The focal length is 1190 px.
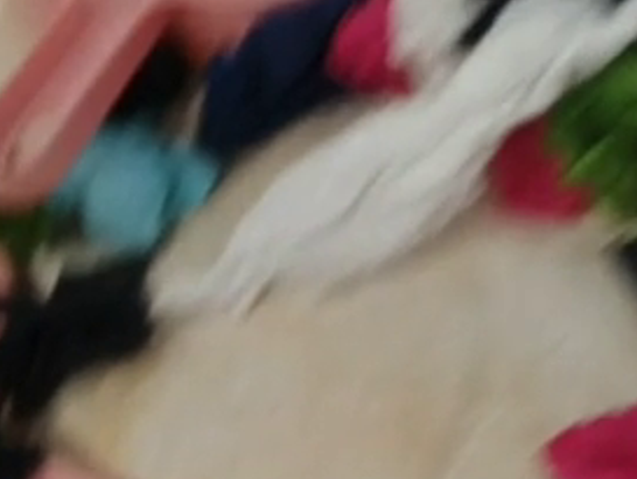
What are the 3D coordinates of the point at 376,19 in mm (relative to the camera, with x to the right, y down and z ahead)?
(15, -56, 300)

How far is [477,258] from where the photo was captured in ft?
0.964

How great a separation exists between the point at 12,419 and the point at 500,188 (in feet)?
0.447

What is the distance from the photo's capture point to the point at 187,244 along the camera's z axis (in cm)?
31.4

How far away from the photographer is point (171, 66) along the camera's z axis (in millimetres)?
328

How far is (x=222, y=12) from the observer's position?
31.5 centimetres

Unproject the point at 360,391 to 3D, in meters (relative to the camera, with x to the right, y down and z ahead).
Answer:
(0.010, 0.036, 0.282)

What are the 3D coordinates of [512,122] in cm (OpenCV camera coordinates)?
(4.4, -2.6, 26.7)

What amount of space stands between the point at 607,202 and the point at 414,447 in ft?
0.244

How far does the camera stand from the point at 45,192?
0.287m

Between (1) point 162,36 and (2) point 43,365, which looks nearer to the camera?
(2) point 43,365

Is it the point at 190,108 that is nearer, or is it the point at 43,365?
the point at 43,365

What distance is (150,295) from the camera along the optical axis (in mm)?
305

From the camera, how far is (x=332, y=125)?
32.4cm

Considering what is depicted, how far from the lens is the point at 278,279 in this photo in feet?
0.986

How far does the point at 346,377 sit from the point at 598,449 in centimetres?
6.7

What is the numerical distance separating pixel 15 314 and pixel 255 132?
0.261 feet

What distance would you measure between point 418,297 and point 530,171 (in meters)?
0.041

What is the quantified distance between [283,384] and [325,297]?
0.98 inches

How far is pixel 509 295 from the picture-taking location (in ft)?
0.941
